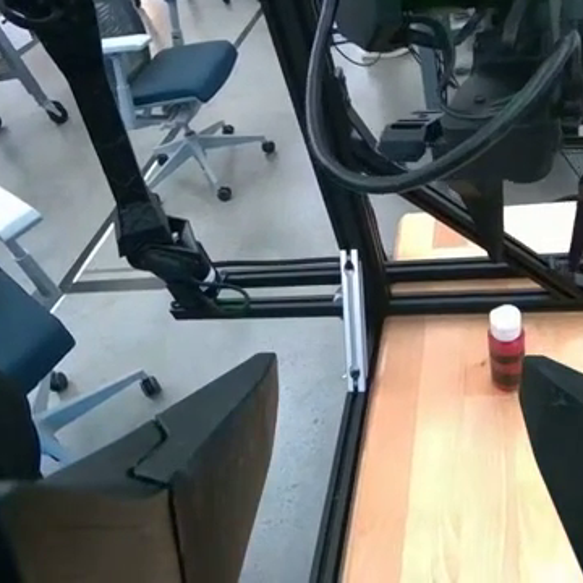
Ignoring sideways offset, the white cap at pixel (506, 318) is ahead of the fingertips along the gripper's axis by 33.2 cm.
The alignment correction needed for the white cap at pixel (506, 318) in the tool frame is 12.3 cm to the right and 13.3 cm down.
